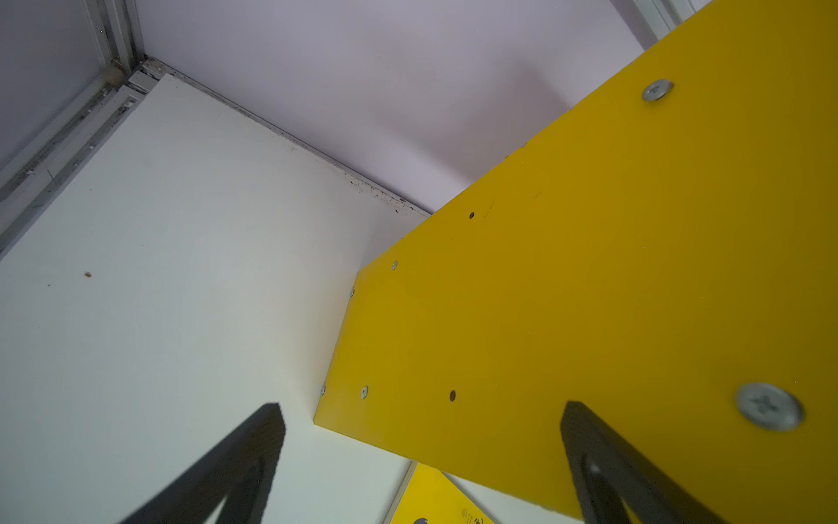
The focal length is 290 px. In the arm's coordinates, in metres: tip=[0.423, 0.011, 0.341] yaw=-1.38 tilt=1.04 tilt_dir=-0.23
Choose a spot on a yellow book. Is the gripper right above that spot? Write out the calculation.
Yellow book: pixel (429, 501)
Where the gripper would land: (261, 403)
Gap right in the image ≈ 0.234 m
Gap up in the image ≈ -0.117 m
Image right, in the arm's axes = (cos(yaw), sin(yaw)) = (cos(-1.38), sin(-1.38)) = (0.190, -0.982)
Image up, in the arm's axes = (-sin(yaw), cos(yaw)) = (0.982, 0.190)
Move = gap right × image right + gap up × image up = 0.234 × (0.190, -0.982) + (-0.117) × (0.982, 0.190) = (-0.070, -0.252) m
Target = tip + move = (0.423, 0.011) + (-0.070, -0.252) = (0.353, -0.241) m
Length of the move = √((-0.070)² + (-0.252)²) = 0.262 m
Lined up (within 0.02 m)? 0.262 ≥ 0.02, so no
